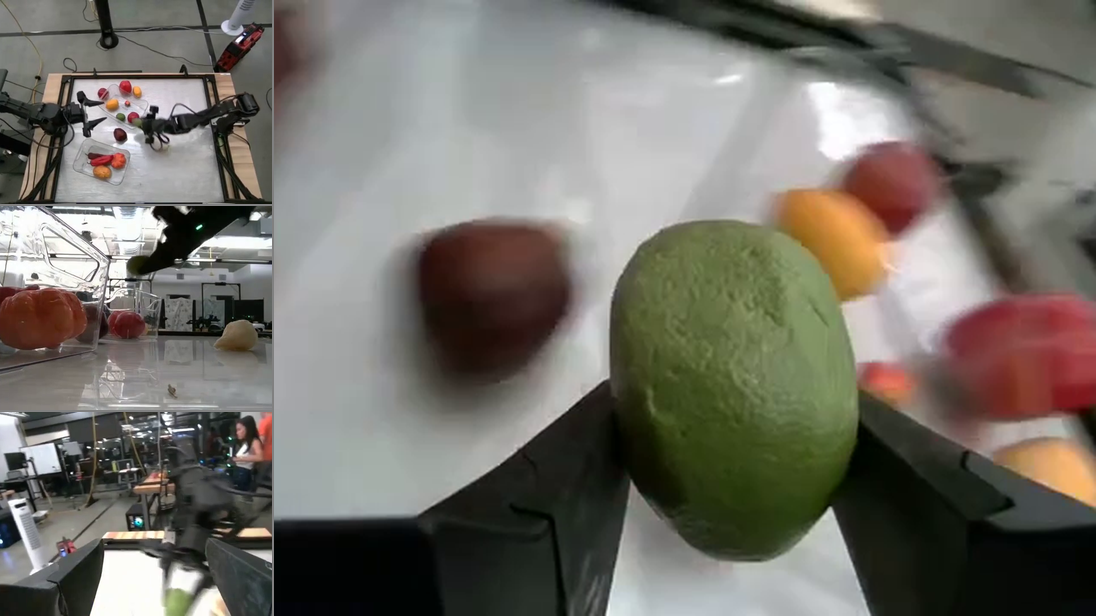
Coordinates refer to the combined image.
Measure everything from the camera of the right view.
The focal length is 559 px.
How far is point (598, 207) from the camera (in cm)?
32.4
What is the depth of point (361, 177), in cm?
27.7
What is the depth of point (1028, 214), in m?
2.423
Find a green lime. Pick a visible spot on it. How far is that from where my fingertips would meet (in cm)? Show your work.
Where the fingertips would meet: pixel (724, 406), depth: about 10.9 cm
Green lime: pixel (735, 380), depth: about 7.6 cm
Ahead = object depth - fingertip depth = 7.6 - 10.9 = -3.3 cm
Right of the fingertips: about -0.2 cm
Down from the fingertips: about -0.9 cm
Distance = sqrt(ahead^2 + right^2 + down^2) = sqrt((-3.3)^2 + (-0.2)^2 + (-0.9)^2) = 3.4 cm
